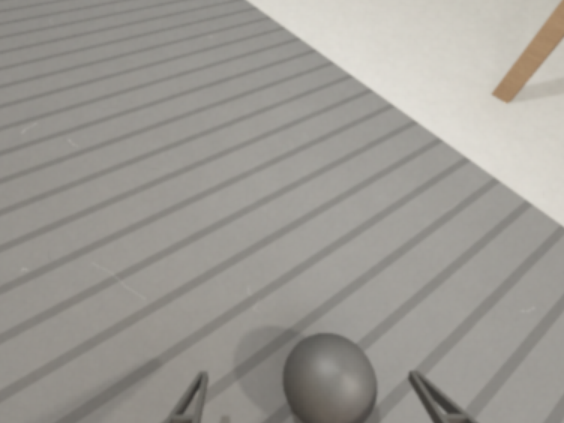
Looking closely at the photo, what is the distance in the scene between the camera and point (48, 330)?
16.5cm

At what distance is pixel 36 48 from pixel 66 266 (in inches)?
10.11

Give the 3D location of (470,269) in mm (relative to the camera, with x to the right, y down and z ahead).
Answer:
(124, 39, 232)

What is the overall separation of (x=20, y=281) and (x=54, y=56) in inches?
9.55

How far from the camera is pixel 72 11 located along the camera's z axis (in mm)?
363

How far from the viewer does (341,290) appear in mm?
208

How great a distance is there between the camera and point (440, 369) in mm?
188

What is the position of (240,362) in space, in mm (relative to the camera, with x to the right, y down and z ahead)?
(-23, 81, 173)

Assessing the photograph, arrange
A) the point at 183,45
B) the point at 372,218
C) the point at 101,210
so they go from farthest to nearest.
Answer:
the point at 183,45, the point at 372,218, the point at 101,210

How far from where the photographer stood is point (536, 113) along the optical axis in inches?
65.30

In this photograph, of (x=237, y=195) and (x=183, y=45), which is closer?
(x=237, y=195)

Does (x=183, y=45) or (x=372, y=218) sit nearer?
(x=372, y=218)

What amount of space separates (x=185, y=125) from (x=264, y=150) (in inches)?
2.83

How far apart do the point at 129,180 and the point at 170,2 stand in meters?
0.292

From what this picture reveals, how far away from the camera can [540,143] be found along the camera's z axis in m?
1.520

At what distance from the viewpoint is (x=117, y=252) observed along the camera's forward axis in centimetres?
19.8

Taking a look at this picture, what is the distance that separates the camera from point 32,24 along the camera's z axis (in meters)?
0.336
